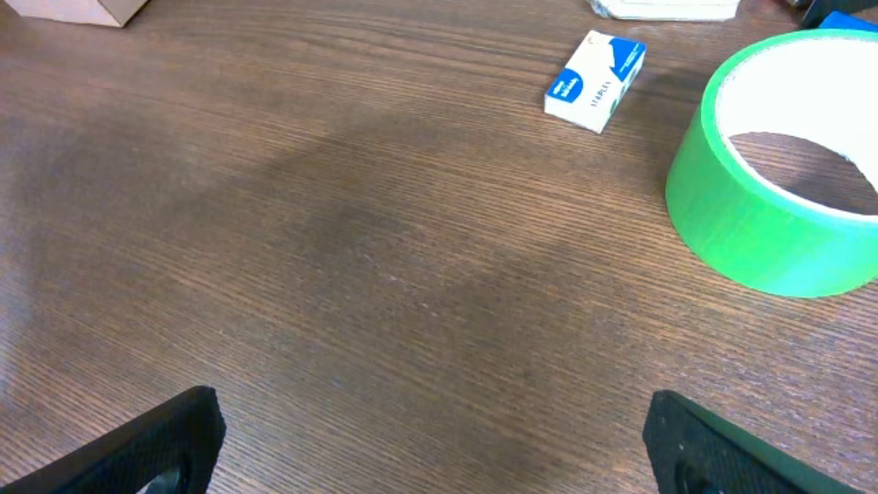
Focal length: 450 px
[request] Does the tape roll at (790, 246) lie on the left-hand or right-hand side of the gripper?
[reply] Right.
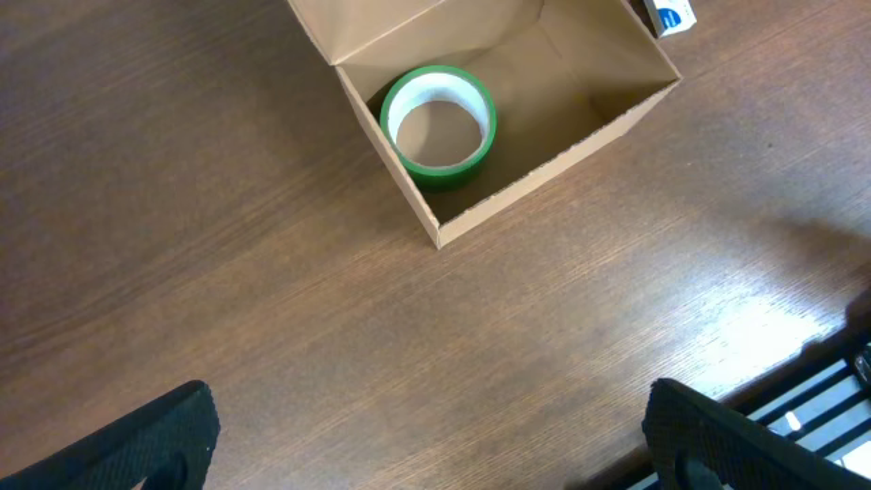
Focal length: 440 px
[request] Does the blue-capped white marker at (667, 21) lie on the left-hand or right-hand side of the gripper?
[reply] Right.
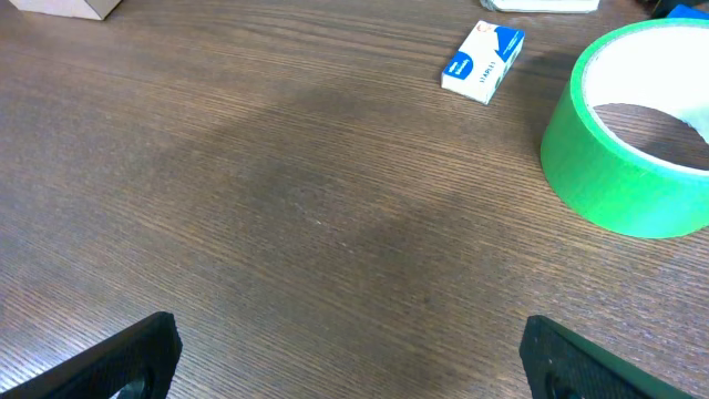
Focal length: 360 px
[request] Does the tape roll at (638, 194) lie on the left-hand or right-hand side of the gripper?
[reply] Right.
